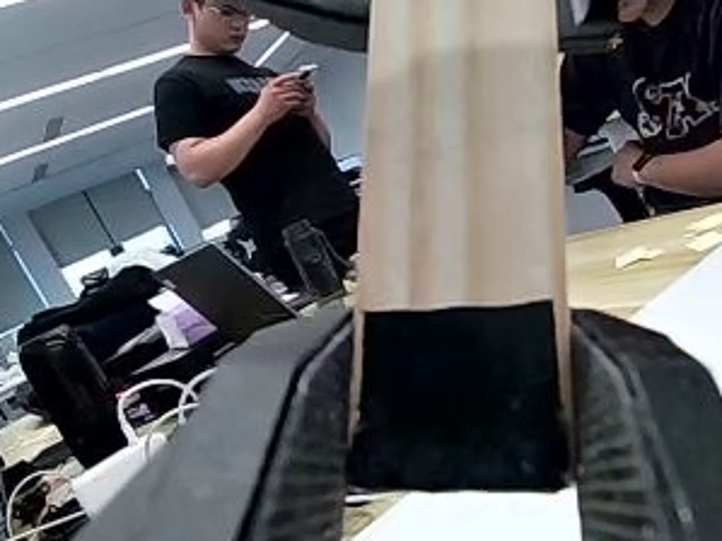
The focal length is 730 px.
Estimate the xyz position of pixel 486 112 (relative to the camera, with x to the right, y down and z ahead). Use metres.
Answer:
(0.019, -0.024, 0.110)

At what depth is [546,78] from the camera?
11.0 centimetres

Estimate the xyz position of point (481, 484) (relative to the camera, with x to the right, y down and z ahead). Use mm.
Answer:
(15, 27, 91)

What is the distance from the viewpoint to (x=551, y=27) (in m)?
0.113

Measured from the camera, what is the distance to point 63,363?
114.1cm

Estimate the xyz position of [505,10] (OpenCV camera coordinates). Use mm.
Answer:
(23, -41, 116)

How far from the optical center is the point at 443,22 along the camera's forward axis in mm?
117

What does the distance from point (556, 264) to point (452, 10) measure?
1.82 inches

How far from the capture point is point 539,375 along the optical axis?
0.093m

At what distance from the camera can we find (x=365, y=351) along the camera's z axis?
100 millimetres

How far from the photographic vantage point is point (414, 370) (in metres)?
0.097

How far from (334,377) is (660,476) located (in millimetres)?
40

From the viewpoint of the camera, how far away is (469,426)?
9.3cm

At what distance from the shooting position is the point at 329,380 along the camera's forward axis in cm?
8.6
